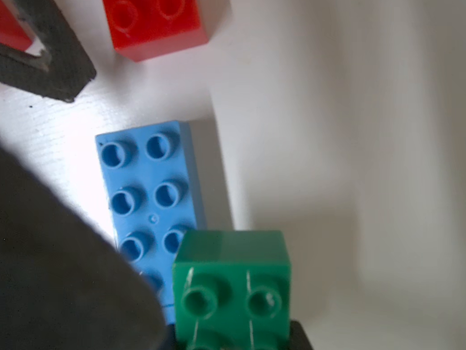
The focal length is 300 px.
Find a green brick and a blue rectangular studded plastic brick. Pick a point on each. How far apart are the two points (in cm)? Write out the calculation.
Green brick: at (231, 267), depth ≈ 7.7 cm
Blue rectangular studded plastic brick: at (147, 155), depth ≈ 10.7 cm
Difference across the image ≈ 4.0 cm
Depth difference = 10.7 - 7.7 = 3.0 cm
Distance = √(difference across the image² + depth difference²) = √(4.0² + 3.0²) = 5.0 cm
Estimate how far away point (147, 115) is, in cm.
12.6
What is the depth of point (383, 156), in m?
0.12
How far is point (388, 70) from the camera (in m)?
0.12
